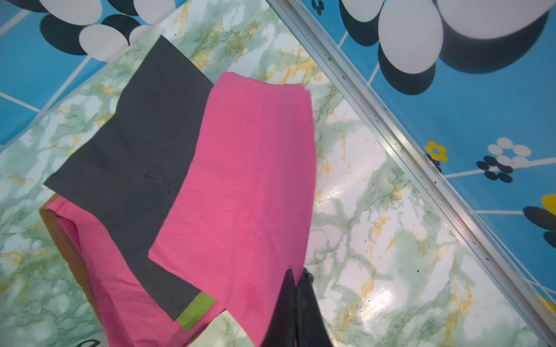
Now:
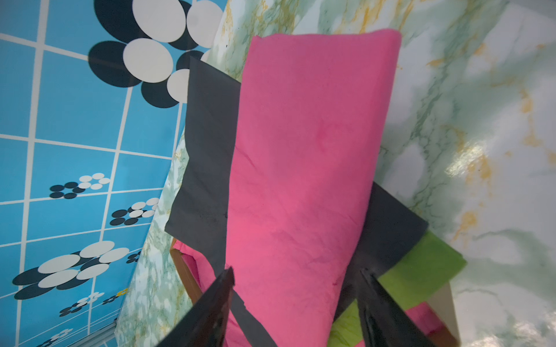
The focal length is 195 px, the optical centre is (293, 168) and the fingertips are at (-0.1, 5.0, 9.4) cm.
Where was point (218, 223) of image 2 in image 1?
[132, 184]
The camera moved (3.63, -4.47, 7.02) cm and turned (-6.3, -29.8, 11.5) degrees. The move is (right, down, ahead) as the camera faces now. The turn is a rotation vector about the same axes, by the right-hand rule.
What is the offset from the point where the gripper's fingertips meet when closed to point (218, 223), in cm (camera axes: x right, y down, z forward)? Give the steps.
Same point in image 1: (132, 184)
Lens distortion: small
Corrected for the turn = (132, 184) rotated by (6.3, 29.8, -11.5) degrees = (262, 177)
Disparity in y = 177 - 223 = -46 px
Pixels from centre = 177 - 168 = 9 px
Depth = (focal length × move down - pixels from centre × move ahead) / disparity = (195 × (-4.47) - 9 × 7.02) / (-46) = (-871.65 - 63.18) / (-46) = -934.83 / (-46) = 20.3 cm
Right of the camera ≈ -7.8 cm
Down from the camera ≈ 5.5 cm
From the fingertips = (right, down, depth) - fingertips = (-7.8, 5.5, 20.3) - (-0.1, 5.0, 9.4) = (-7.7, 0.5, 10.9) cm
Between the fingers? no
